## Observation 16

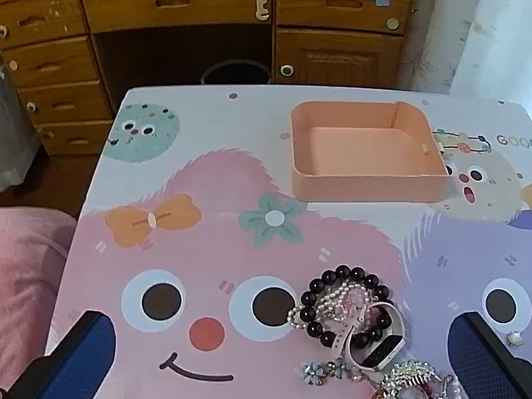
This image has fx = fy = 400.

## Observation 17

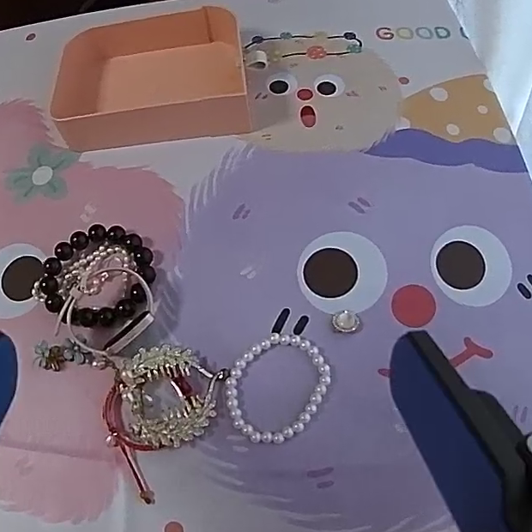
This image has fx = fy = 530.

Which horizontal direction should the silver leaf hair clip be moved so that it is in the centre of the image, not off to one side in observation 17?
Right
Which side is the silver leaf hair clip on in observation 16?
Right
